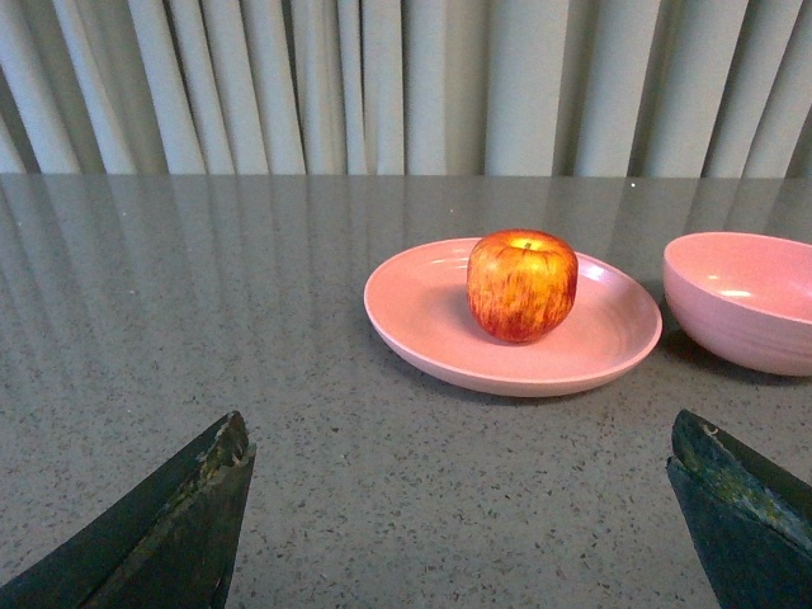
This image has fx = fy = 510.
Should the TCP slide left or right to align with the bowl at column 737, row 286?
right
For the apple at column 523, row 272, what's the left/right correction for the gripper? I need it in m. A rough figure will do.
0.06 m to the right
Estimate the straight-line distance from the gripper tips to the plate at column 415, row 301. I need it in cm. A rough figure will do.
27 cm
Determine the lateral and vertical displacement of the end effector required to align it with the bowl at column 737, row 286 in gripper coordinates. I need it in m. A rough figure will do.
0.24 m to the right / 0.10 m down
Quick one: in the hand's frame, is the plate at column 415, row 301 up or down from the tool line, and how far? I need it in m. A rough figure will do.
0.11 m down
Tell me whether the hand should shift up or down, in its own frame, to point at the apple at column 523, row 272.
down
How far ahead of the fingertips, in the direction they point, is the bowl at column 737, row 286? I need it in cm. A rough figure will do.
25 cm
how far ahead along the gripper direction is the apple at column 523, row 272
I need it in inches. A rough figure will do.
7 in
